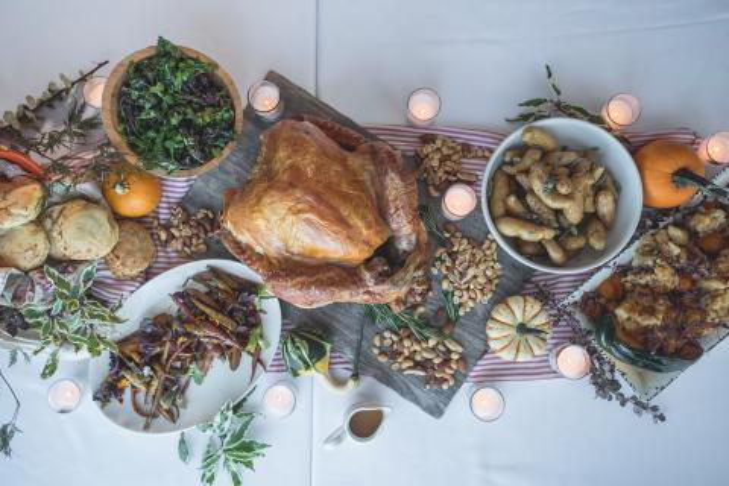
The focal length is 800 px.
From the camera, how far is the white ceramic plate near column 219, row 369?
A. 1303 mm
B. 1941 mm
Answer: A.
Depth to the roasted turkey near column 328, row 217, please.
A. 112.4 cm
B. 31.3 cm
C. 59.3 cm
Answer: A.
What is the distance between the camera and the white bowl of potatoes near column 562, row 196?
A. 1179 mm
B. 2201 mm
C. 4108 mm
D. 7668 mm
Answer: A.
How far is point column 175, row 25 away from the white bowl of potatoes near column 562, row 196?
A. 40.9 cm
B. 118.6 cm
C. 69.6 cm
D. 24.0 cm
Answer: C.
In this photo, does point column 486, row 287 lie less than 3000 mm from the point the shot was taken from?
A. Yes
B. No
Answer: A.
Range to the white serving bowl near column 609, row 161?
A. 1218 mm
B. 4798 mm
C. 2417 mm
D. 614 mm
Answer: A.
